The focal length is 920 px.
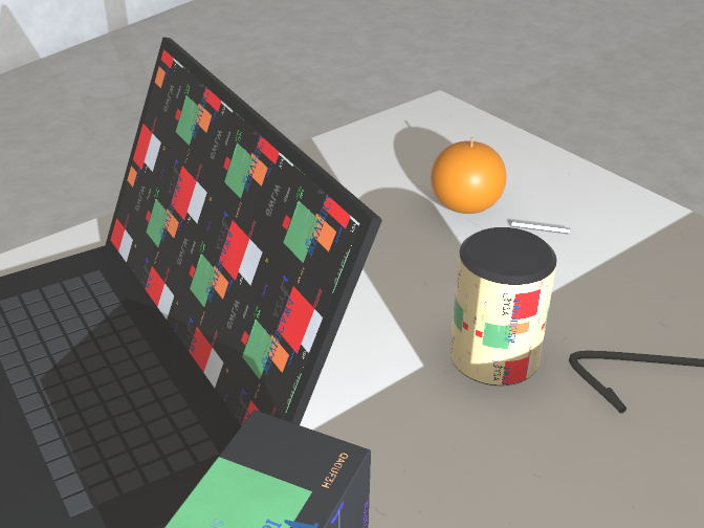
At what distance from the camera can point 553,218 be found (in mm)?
953

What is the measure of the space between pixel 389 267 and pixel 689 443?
31.1cm

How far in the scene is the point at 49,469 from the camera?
2.141ft

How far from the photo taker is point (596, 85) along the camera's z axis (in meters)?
2.840

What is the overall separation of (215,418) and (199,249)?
0.136m

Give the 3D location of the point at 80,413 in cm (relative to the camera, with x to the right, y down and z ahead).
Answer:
(-20.7, 11.4, 70.0)

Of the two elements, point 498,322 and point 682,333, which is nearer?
point 498,322

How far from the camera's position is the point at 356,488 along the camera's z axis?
1.562 ft

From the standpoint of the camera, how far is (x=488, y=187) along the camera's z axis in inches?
36.11

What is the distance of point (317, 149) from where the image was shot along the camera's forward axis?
1068mm

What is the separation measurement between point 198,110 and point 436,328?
10.81 inches

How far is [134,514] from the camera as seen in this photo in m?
0.623

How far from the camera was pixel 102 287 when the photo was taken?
2.713 ft

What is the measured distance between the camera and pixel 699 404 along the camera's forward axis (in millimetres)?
735

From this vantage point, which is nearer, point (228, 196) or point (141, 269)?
point (228, 196)

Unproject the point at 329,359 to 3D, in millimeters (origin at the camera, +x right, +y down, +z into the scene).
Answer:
(-19, 80, 772)

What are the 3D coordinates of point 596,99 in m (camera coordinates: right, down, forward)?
(0.726, -0.490, 2.762)

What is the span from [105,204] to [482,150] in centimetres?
151.8

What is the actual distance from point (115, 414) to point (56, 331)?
0.120m

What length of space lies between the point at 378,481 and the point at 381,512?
0.093 ft

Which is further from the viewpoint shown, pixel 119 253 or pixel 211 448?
pixel 119 253
